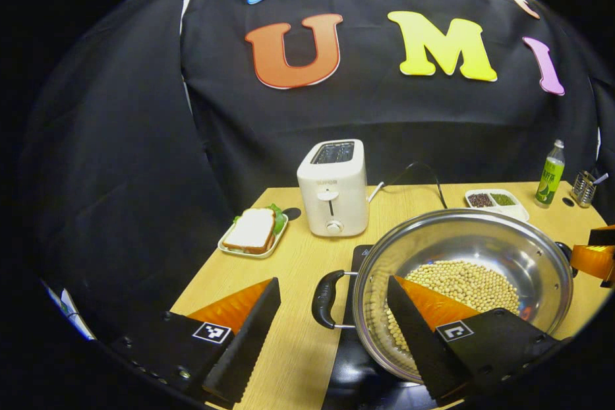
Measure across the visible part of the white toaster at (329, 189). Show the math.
Physical span ≈ 11.7 cm
Opposite edges: (301, 192), (366, 186)
Span in pixels = √((366 - 301)² + (192 - 186)²) = 65 px
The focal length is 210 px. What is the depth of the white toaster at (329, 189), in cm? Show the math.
Depth = focal length · physical span / span in pixels = 210 · 11.7 / 65 = 37.8 cm
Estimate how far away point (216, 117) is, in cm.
58.0
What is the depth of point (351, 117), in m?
0.569
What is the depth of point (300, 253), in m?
0.381
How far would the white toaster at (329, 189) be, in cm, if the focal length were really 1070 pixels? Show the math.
Depth = focal length · physical span / span in pixels = 1070 · 11.7 / 65 = 192.6 cm
